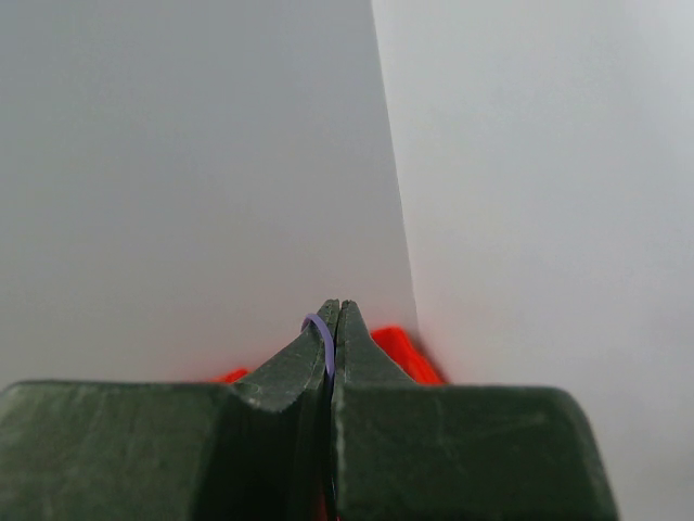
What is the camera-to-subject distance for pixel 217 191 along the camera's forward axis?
59.8 cm

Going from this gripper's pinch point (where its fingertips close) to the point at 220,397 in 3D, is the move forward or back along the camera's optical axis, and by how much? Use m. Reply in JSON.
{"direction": "back", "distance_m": 0.115}

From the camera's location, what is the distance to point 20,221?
557 mm

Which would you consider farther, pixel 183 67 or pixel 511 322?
pixel 183 67

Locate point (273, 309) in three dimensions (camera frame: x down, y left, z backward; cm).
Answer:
(8.5, 13.5, -70.7)

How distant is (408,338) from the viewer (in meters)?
0.79

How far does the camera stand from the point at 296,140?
1.930 ft

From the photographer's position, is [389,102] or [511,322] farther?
[389,102]

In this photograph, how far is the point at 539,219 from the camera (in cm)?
32.5

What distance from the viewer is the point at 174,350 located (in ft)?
2.29

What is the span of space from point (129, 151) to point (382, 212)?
1.185 ft

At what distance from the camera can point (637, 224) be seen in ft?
0.79

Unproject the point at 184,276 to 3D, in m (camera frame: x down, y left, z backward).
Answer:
(0.027, 0.259, -0.646)

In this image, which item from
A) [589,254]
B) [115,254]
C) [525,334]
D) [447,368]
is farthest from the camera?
[447,368]

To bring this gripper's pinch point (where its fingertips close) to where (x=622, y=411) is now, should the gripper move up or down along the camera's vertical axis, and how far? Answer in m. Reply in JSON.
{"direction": "down", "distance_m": 0.086}

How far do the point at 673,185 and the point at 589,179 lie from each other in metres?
0.06

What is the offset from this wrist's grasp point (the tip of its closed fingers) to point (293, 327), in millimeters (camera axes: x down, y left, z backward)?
(99, 100, -581)

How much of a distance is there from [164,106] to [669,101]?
52.5cm

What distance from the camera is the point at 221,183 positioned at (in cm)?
59.4

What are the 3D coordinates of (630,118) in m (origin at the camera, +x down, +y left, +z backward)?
(-0.075, -0.149, -0.228)

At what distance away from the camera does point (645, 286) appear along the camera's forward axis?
245 mm

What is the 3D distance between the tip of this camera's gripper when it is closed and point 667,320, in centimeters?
20.2

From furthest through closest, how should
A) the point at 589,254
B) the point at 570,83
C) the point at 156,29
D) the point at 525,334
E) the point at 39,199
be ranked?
the point at 39,199 → the point at 156,29 → the point at 525,334 → the point at 589,254 → the point at 570,83

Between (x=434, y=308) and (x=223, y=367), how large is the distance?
37.6 centimetres

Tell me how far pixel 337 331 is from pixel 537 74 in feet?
0.85

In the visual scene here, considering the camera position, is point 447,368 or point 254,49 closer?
point 254,49

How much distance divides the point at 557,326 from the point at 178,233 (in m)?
0.51
